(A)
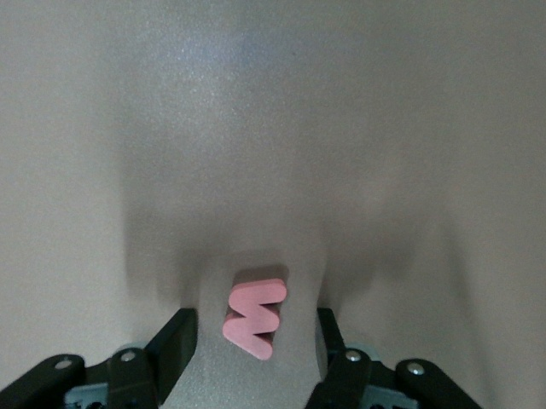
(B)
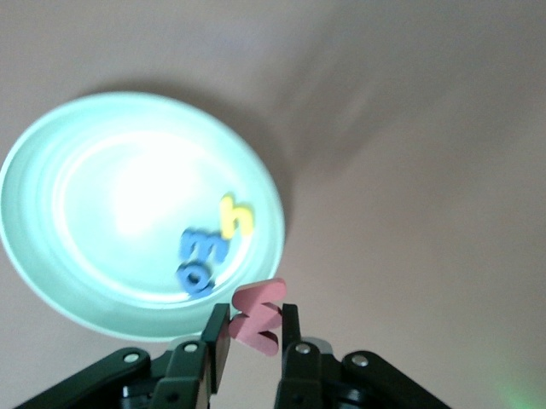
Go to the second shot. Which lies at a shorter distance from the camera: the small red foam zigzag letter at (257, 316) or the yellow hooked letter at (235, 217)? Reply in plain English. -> The small red foam zigzag letter is closer to the camera.
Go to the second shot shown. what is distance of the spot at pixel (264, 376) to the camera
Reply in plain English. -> I'd estimate 343 mm.
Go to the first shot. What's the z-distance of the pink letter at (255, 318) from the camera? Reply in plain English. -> Estimated at 144 mm.
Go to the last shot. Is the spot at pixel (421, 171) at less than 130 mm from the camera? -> No
